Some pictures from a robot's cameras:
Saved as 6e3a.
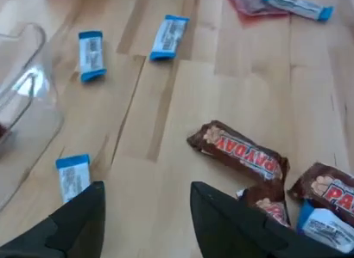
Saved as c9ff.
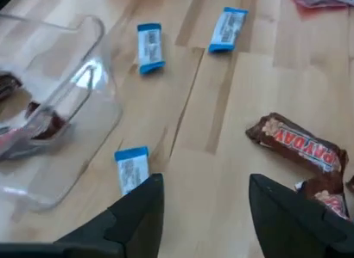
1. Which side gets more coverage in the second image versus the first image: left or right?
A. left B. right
A
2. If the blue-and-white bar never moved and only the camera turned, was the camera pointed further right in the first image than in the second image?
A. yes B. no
A
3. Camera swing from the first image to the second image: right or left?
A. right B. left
B
